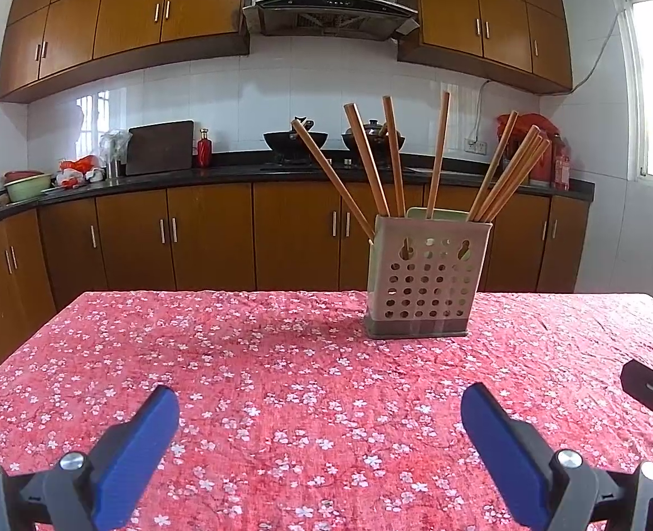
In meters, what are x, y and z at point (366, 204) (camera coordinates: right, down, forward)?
(0.175, -0.270, 1.490)

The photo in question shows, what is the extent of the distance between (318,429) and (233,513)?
10.0 cm

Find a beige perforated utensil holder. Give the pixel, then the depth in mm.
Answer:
(426, 279), 373 mm

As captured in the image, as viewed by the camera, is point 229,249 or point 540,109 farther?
point 540,109

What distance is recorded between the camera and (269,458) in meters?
0.217

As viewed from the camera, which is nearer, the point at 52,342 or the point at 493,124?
the point at 52,342

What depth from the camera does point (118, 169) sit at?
172.3 cm

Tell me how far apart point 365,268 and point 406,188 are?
0.416 meters

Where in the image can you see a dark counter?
[212,170]

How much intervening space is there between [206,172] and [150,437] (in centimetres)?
162.9

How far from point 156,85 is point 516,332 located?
85.43 inches

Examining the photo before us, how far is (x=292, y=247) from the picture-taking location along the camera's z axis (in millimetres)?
1505

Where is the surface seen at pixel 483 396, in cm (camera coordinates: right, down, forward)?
(5.0, 4.0, 9.4)

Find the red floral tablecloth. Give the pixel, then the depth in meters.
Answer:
(267, 432), 0.242 meters

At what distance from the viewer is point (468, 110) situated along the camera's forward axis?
195.5 centimetres

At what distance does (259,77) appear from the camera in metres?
1.762

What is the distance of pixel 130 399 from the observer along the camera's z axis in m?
0.261

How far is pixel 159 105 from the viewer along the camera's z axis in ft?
5.660

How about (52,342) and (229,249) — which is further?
(229,249)

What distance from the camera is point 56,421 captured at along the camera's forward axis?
21.0 centimetres
